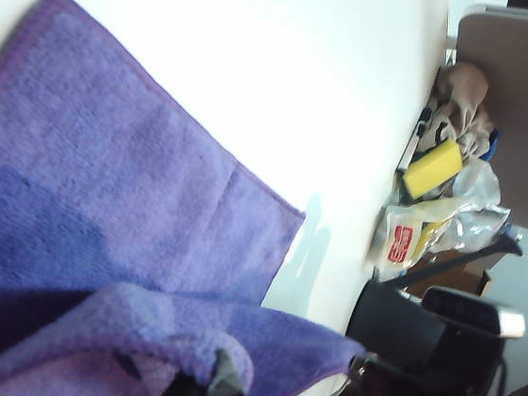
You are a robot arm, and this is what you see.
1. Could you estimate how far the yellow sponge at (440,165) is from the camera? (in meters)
about 0.764 meters
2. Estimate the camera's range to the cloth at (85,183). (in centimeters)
about 16.7 centimeters
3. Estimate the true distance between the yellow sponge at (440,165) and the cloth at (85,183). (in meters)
about 0.722 meters
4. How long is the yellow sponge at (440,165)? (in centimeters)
about 10.9 centimeters
